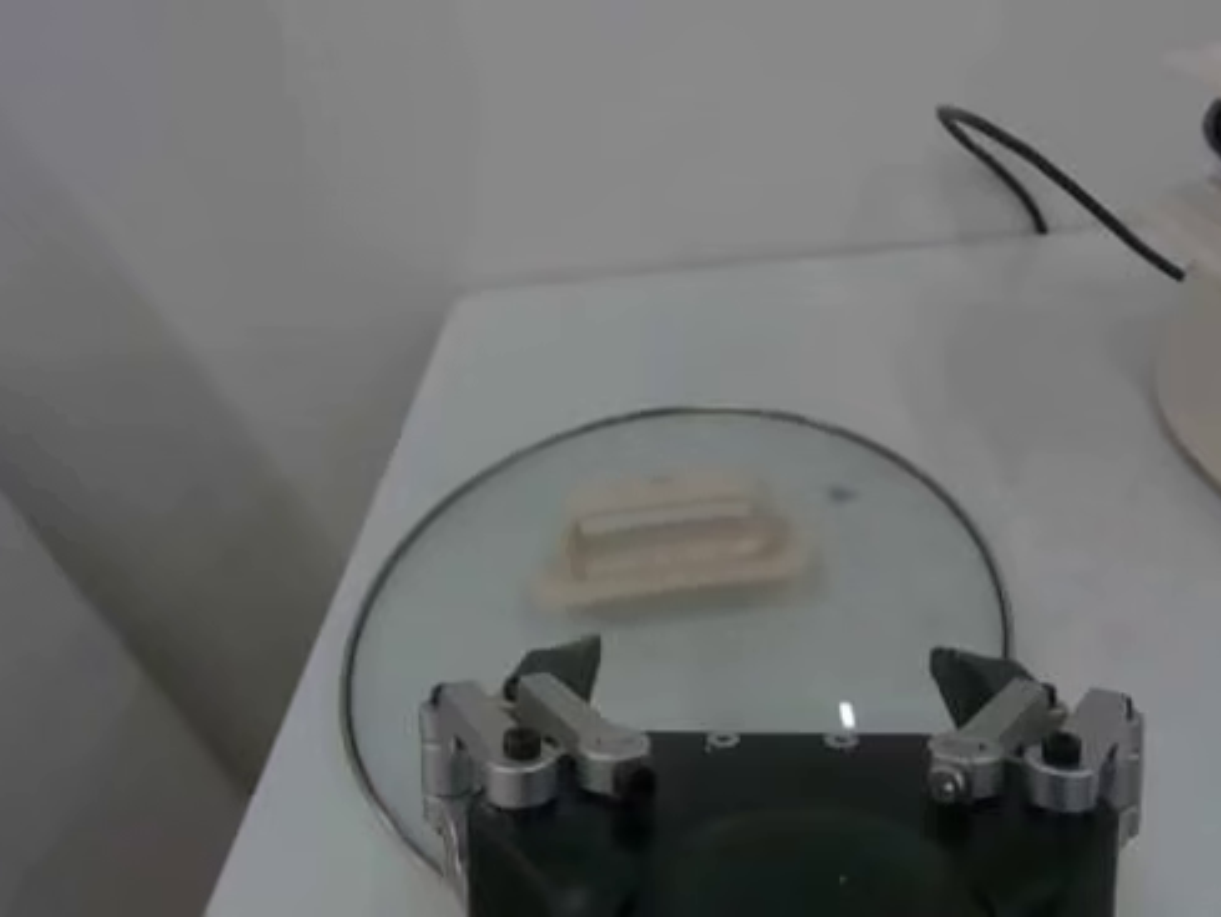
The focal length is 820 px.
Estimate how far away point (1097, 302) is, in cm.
55.0
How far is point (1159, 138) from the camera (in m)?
0.600
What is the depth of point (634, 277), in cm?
61.4
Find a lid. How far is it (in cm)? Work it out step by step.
Position in the image: (788, 654)
Endpoints: (342, 686), (969, 524)
Span in pixels = √((969 - 342)² + (686 - 524)²) = 648 px
Actual span ≈ 28.2 cm
Depth = focal length × actual span / span in pixels = 820 × 28.2 / 648 = 35.7 cm
